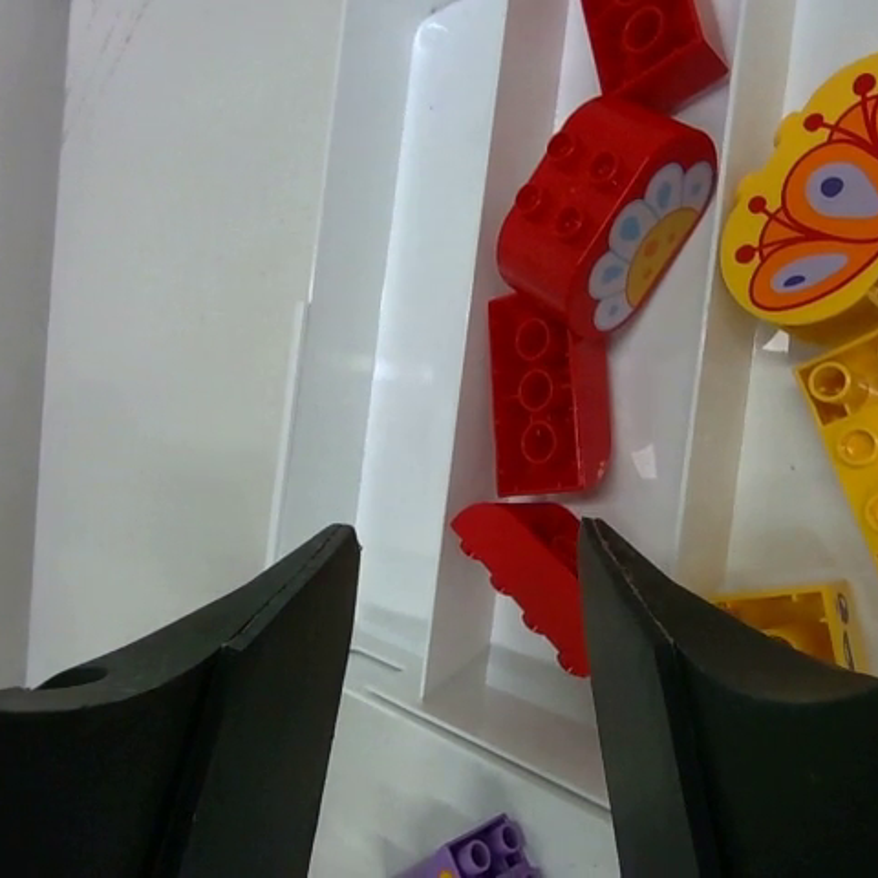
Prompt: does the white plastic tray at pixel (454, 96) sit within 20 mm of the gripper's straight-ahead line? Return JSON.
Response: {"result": true}

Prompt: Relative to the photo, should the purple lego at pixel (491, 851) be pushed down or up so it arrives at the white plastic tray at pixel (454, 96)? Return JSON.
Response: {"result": "up"}

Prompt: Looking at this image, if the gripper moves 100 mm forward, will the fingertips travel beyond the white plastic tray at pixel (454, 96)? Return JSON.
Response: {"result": false}

